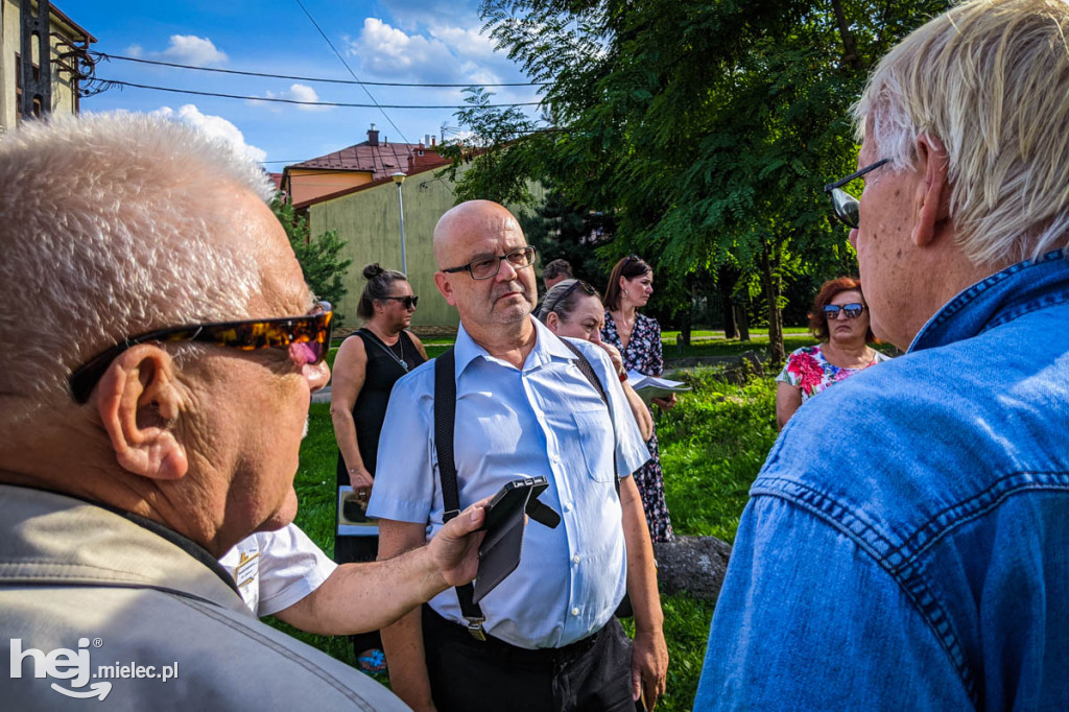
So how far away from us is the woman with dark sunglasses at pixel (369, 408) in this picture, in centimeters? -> 305.8 centimeters
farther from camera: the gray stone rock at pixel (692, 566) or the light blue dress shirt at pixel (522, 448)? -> the gray stone rock
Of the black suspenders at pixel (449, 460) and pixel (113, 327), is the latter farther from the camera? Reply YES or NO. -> NO
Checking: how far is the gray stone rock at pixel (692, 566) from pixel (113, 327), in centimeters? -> 267.9 centimeters
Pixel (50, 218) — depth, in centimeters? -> 108.2 centimeters
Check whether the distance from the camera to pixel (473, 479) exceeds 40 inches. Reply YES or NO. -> YES
